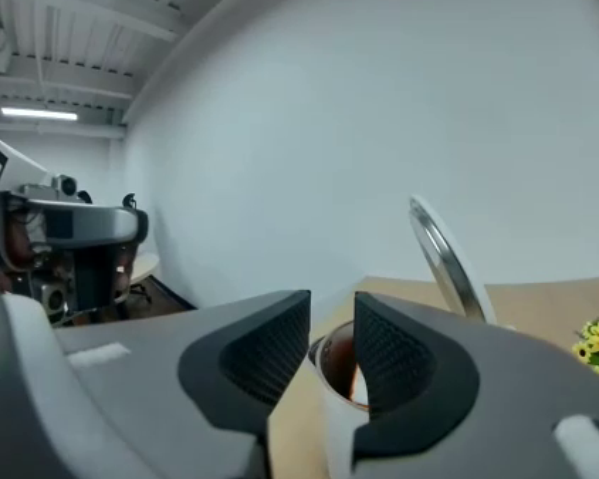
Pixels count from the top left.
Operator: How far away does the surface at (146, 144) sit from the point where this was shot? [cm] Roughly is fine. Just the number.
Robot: 205
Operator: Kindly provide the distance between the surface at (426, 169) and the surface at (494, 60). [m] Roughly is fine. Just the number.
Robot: 0.46
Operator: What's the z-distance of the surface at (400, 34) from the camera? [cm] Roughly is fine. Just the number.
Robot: 50
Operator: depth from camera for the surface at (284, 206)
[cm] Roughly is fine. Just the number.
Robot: 105
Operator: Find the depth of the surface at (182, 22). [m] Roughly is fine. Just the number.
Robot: 1.18
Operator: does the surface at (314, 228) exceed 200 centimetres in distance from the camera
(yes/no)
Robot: No.
